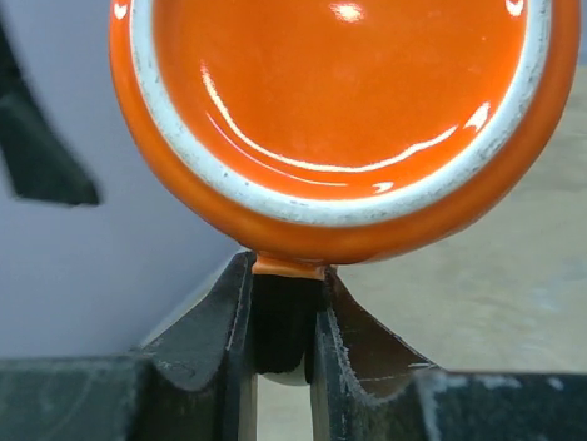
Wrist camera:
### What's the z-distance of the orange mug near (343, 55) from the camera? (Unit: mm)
It's roughly 105 mm from the lens.

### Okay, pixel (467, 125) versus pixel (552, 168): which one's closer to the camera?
It looks like pixel (467, 125) is nearer.

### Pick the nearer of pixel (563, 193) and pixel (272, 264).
I'd say pixel (272, 264).

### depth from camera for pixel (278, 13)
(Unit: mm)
I'd say 107 mm.

